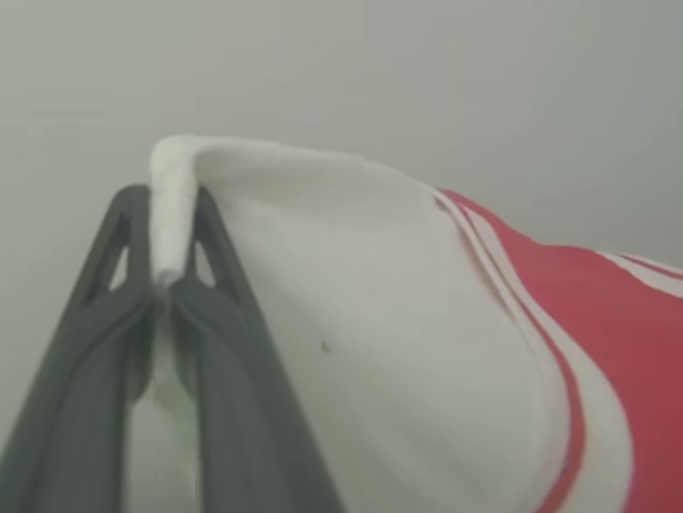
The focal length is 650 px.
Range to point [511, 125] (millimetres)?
Looks like 523 mm.
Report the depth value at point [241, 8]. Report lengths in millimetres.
Approximately 398 mm.
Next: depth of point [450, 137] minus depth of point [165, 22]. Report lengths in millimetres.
Point [450, 137] is 124 mm farther back.
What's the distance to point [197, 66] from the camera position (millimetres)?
405 mm.
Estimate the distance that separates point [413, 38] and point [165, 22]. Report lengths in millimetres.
Roughly 175 mm in a straight line.
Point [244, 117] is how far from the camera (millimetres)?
Estimated at 435 mm.
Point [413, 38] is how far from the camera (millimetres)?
It's roughly 455 mm from the lens.
